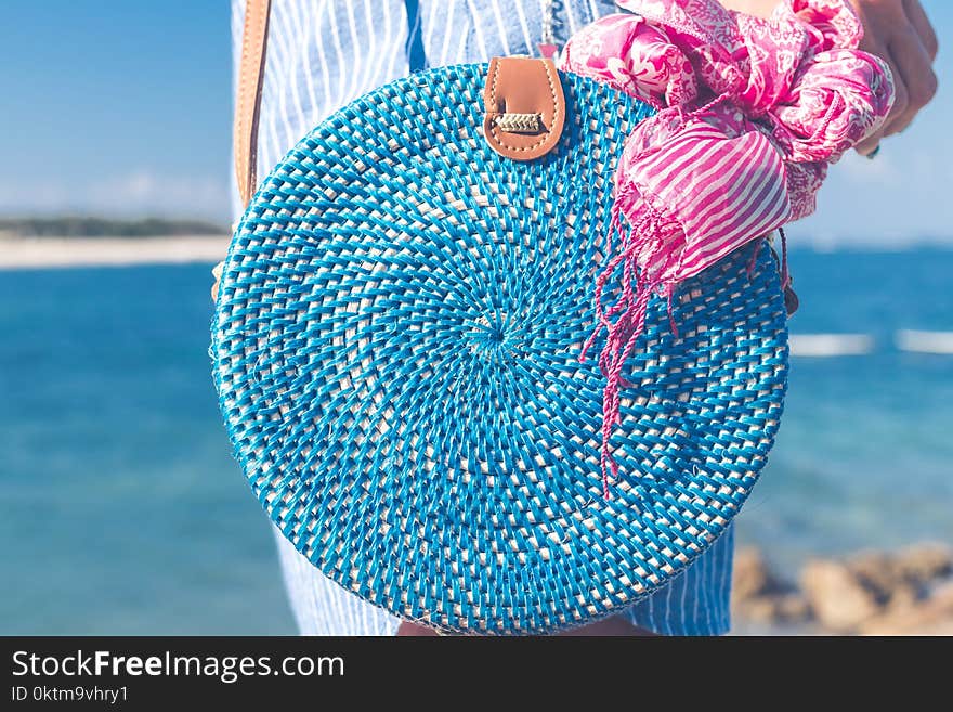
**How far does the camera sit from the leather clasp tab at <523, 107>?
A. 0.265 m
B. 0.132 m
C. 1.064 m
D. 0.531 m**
D. 0.531 m

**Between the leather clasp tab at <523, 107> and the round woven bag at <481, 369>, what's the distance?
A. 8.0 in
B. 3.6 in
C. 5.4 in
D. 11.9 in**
B. 3.6 in

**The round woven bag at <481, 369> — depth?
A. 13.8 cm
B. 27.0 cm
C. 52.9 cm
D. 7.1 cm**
C. 52.9 cm

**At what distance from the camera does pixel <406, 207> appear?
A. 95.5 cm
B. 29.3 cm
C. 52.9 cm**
C. 52.9 cm

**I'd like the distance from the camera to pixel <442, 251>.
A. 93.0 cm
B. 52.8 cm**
B. 52.8 cm

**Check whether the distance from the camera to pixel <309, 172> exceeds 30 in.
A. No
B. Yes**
A. No

